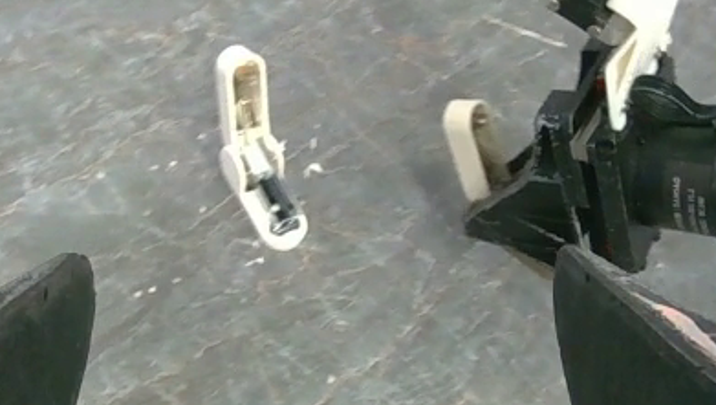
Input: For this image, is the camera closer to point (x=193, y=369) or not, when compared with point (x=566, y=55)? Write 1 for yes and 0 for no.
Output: 1
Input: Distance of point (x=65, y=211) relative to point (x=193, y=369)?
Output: About 10.8cm.
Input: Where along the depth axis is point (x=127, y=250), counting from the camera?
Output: About 41.4cm.
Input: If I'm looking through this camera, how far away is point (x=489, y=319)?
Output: About 46.3cm.
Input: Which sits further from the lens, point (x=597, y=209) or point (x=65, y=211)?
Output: Point (x=65, y=211).
